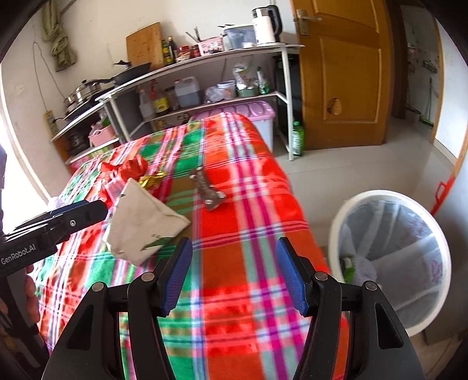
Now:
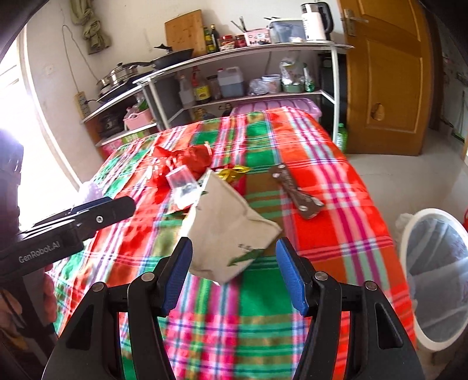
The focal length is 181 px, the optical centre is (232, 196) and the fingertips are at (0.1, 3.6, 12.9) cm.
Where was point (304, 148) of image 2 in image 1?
[228, 149]
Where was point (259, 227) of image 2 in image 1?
[170, 220]
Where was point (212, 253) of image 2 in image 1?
[129, 242]
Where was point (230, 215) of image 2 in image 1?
[143, 212]
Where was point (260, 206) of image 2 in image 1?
[177, 203]
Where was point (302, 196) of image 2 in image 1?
[209, 191]
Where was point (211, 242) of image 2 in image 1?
[129, 234]
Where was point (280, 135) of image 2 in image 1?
[210, 140]
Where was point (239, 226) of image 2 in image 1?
[154, 221]
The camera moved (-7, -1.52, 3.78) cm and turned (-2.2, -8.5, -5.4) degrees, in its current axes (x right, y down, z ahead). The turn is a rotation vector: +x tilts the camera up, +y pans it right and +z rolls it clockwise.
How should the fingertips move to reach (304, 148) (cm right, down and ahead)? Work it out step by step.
In image 1: (228, 149)
Lens distortion: too large to triangulate
Depth by eye: about 26.9 cm
Right of the camera: about 11.7 cm
Down from the camera: about -7.9 cm
Offset = (right, down, depth) - fingertips = (11.7, -7.9, 26.9) - (0.1, 3.6, 12.9) = (11.6, -11.5, 14.0) cm
If I closed now, would that point be between the fingertips? no
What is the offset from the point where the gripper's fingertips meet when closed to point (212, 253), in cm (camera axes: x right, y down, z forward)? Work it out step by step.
In image 1: (129, 242)
Lens distortion: too large to triangulate
Depth by eye: about 14.1 cm
Right of the camera: about -1.6 cm
Down from the camera: about 4.7 cm
Offset = (right, down, depth) - fingertips = (-1.6, 4.7, 14.1) - (0.1, 3.6, 12.9) = (-1.7, 1.1, 1.2) cm
If I closed now, would that point be between the fingertips? maybe
